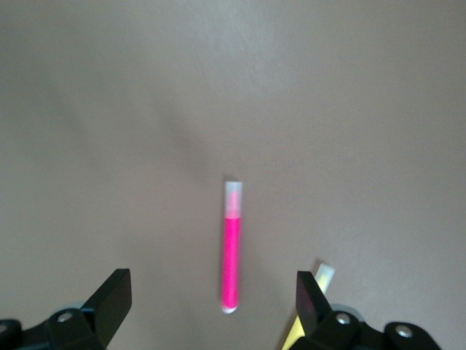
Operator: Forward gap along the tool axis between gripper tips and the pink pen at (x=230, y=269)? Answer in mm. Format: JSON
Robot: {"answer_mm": 114}
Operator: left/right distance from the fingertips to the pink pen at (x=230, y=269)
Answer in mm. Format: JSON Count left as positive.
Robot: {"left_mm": -7}
